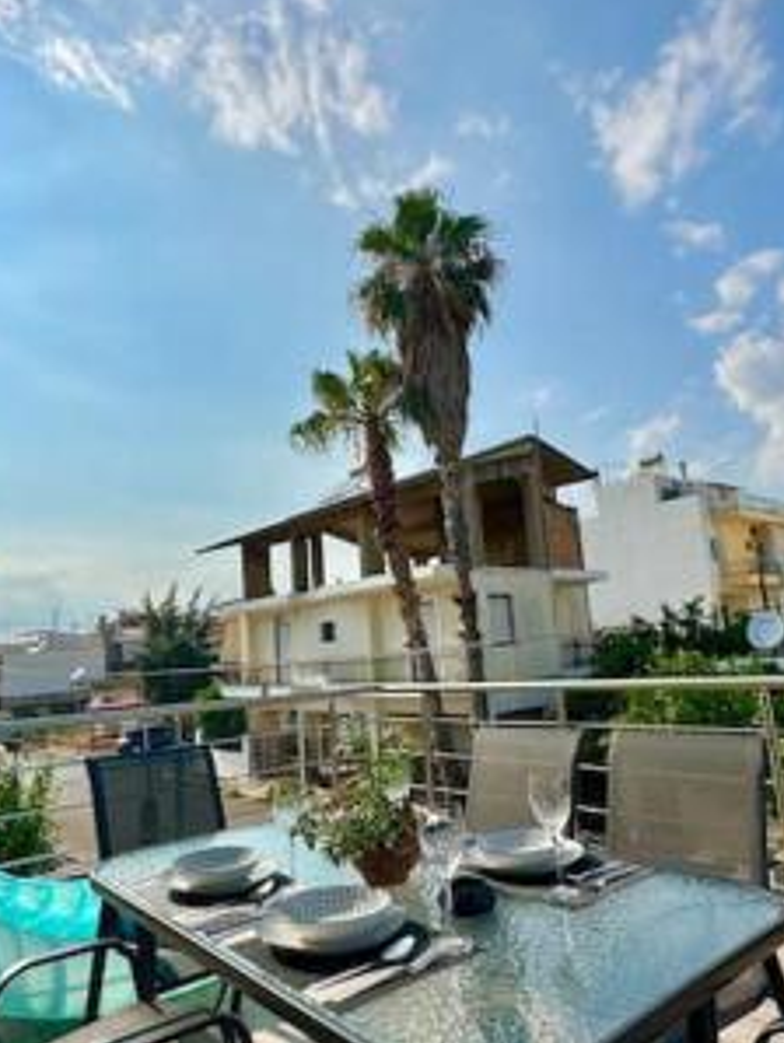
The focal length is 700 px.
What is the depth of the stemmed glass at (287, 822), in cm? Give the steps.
Opposite edges: (289, 785), (288, 884)
Actual size ≈ 28.3 cm
Size in pixels = √((289 − 288)² + (884 − 785)²) = 99 px
Distance = focal length × actual size ÷ size in pixels = 700 × 28.3 ÷ 99 = 200.1 cm
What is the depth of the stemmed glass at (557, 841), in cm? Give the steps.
Opposite edges: (532, 778), (562, 891)
Actual size ≈ 29.3 cm
Size in pixels = √((562 − 532)² + (891 − 778)²) = 117 px
Distance = focal length × actual size ÷ size in pixels = 700 × 29.3 ÷ 117 = 175.3 cm
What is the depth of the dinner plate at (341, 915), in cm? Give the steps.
Opposite edges: (260, 920), (405, 919)
Actual size ≈ 29.0 cm
Size in pixels = √((405 − 260)² + (920 − 919)²) = 145 px
Distance = focal length × actual size ÷ size in pixels = 700 × 29.0 ÷ 145 = 140.0 cm
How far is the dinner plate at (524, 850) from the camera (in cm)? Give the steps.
Opposite edges: (463, 857), (585, 850)
Actual size ≈ 30.9 cm
Size in pixels = √((585 − 463)² + (857 − 850)²) = 122 px
Distance = focal length × actual size ÷ size in pixels = 700 × 30.9 ÷ 122 = 177.3 cm
